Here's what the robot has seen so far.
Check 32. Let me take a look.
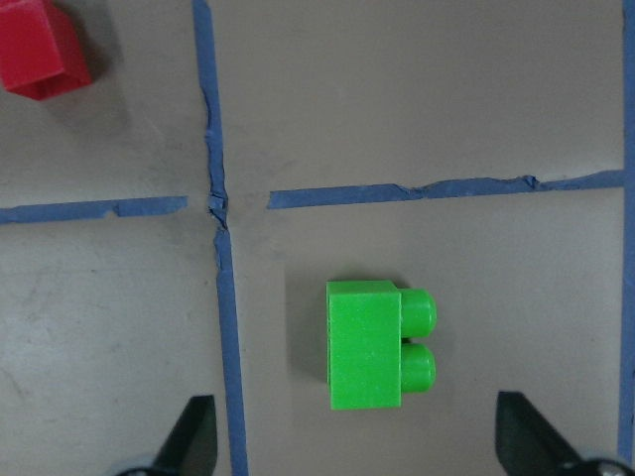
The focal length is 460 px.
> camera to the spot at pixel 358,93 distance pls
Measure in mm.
255 millimeters
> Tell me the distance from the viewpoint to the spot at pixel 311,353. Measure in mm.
273 millimeters
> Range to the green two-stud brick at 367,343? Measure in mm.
240 millimeters
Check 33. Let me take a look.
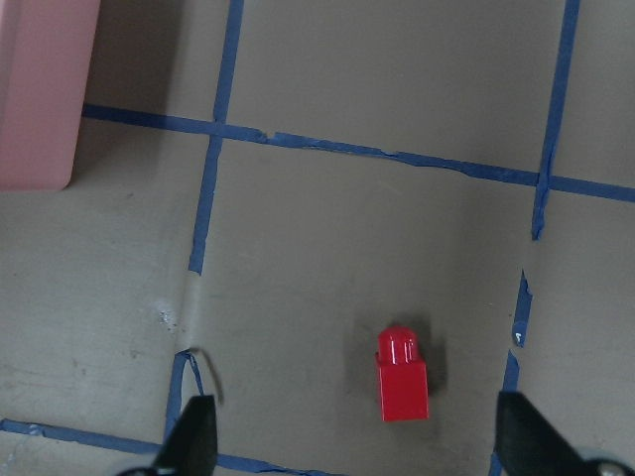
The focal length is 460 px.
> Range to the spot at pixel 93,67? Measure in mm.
334 millimeters
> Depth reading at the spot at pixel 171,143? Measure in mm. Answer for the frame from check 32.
255 millimeters
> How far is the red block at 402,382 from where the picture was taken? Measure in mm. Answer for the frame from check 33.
303 millimeters
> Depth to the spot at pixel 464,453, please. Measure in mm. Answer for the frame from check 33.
335 millimeters
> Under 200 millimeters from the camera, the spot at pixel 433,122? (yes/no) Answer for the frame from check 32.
no
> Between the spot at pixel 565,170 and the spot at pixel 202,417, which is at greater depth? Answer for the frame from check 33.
the spot at pixel 565,170
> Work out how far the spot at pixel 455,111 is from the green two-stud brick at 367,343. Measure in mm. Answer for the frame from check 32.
137 millimeters
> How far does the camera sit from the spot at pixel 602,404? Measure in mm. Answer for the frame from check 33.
331 millimeters
